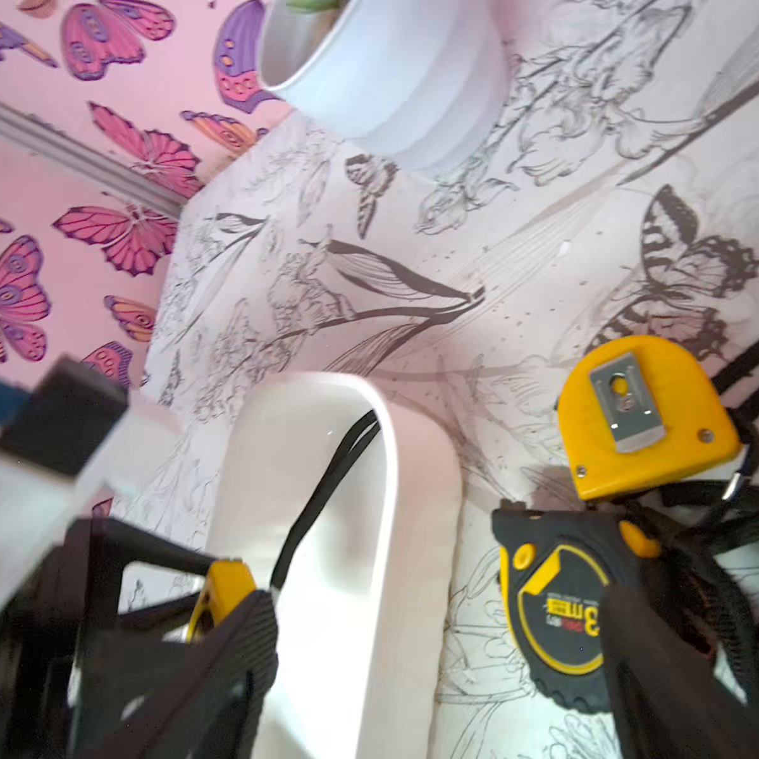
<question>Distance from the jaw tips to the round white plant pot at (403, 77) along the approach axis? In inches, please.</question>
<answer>7.8 in</answer>
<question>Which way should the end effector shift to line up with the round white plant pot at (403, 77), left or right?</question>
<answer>left</answer>
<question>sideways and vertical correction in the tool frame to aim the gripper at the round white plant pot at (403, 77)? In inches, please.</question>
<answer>0.8 in left, then 4.6 in up</answer>
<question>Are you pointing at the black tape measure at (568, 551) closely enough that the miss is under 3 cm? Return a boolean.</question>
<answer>false</answer>
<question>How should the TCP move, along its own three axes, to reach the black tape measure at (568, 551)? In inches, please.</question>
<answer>1.9 in right, then 1.5 in down, then 2.0 in forward</answer>
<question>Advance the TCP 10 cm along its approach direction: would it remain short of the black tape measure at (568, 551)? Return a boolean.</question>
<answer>false</answer>
